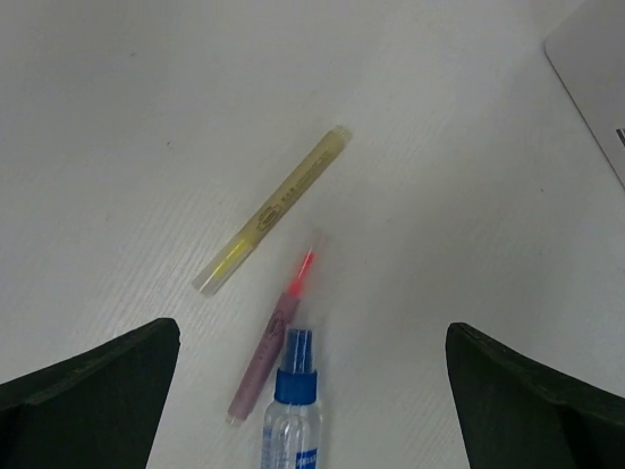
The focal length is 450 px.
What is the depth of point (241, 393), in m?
0.25
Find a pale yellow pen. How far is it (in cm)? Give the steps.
Location: (328, 148)
Endpoints: (200, 291), (345, 129)
Size in the image = sqrt((345 - 200)^2 + (291 - 129)^2) = 217 px
True size ≈ 12.2 cm
Depth = focal length * true size / size in the image = 450 * 12.2 / 217 = 25.3 cm
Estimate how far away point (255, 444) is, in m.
0.26
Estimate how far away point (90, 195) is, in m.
0.24
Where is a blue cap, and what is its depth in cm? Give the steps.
Location: (296, 385)
Endpoints: (295, 329), (295, 404)
Size in the image = 404 - 329 = 75 px
True size ≈ 3.9 cm
Depth = focal length * true size / size in the image = 450 * 3.9 / 75 = 23.4 cm
